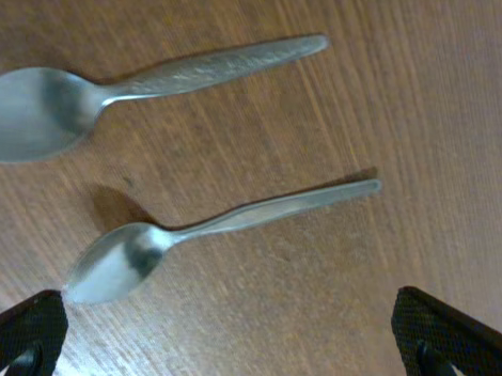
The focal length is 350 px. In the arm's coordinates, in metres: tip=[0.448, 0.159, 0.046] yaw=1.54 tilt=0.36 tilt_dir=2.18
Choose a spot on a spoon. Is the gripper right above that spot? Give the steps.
Spoon: at (125, 253)
Where the gripper would land: (191, 233)
Offset right in the image ≈ -0.027 m
Offset up in the image ≈ -0.006 m
Image right, in the arm's axes = (cos(yaw), sin(yaw)) = (cos(1.54), sin(1.54)) = (0.031, 1.000)
Image up, in the arm's axes = (-sin(yaw), cos(yaw)) = (-1.000, 0.031)
Move = offset right × image right + offset up × image up = -0.027 × (0.031, 1.000) + (-0.006) × (-1.000, 0.031) = (0.005, -0.027) m
Goal = tip + move = (0.448, 0.159) + (0.005, -0.027) = (0.453, 0.132) m
Length of the move = √(0.005² + (-0.027)²) = 0.027 m
Lined up (within 0.02 m)? 0.027 ≥ 0.02, so no
